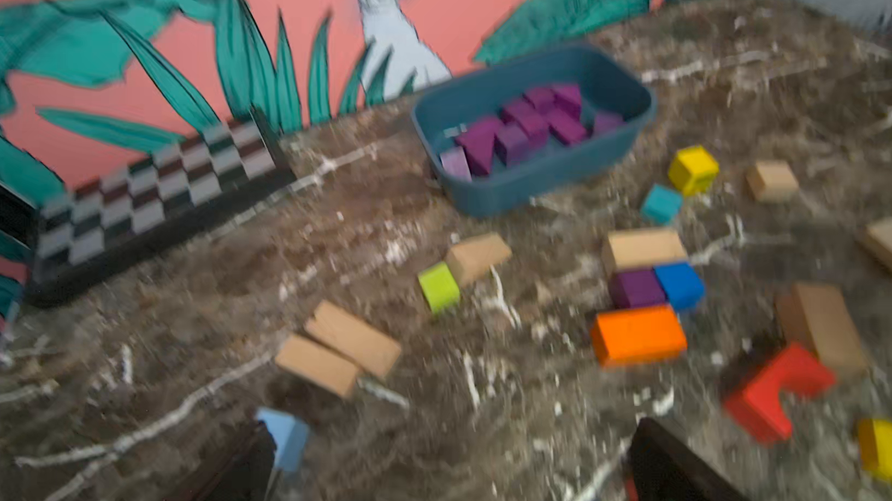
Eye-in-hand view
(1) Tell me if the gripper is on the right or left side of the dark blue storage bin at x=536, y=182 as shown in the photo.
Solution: Left
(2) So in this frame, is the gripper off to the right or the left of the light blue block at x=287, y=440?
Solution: Right
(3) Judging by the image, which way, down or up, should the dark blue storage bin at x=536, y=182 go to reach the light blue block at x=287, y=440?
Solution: Down
